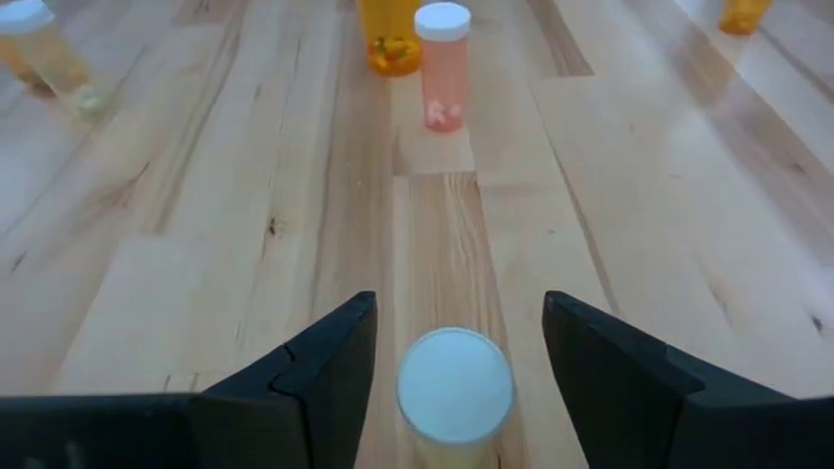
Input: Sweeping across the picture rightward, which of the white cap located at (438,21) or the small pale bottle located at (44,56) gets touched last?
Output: the white cap
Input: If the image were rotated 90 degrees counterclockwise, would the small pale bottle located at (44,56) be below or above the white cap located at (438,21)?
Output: below
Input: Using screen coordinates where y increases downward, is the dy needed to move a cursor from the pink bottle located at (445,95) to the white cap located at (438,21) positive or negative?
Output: negative
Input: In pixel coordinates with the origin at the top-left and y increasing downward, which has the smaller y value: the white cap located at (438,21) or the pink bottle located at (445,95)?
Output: the white cap
